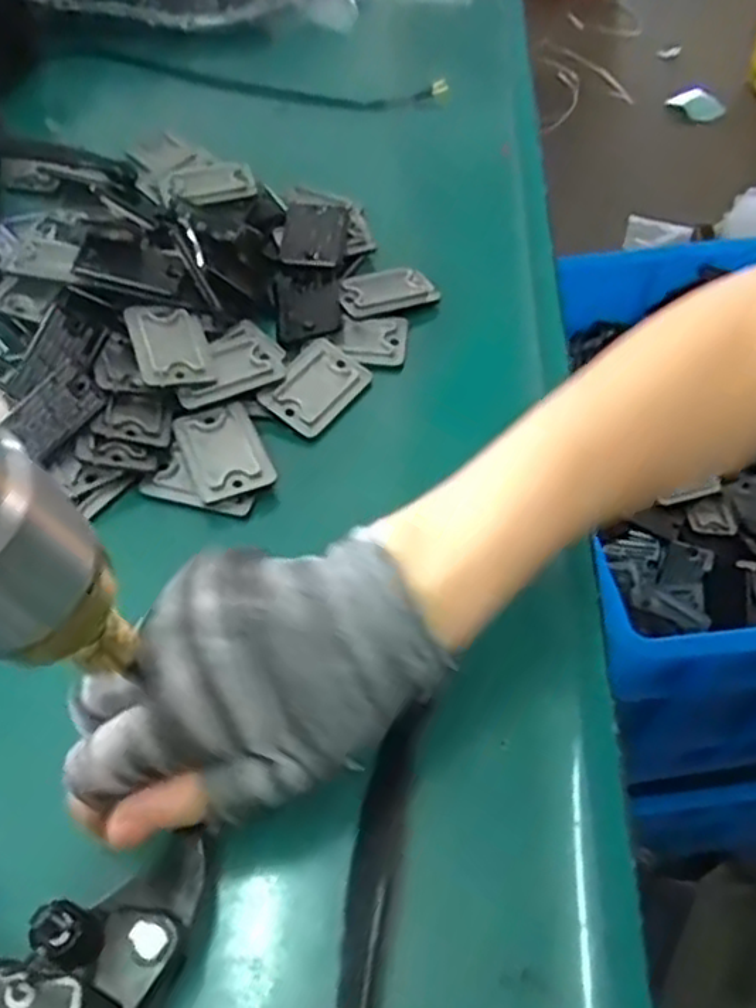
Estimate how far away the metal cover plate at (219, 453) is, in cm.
41.1
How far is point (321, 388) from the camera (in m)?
0.436
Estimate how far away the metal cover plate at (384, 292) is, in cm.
48.0
